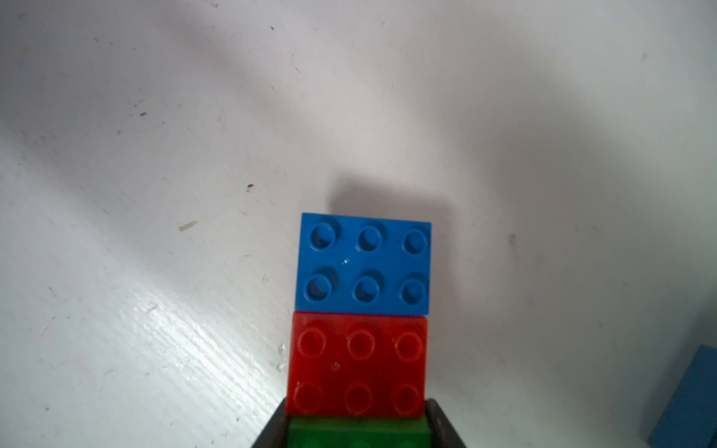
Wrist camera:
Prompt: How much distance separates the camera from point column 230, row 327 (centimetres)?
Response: 10 cm

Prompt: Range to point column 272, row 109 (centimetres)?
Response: 10 cm

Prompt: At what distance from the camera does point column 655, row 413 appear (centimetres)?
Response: 13 cm

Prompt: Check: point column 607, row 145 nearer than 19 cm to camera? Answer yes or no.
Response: Yes

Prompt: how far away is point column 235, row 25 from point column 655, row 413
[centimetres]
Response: 26 cm

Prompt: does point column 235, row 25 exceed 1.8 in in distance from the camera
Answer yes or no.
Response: Yes

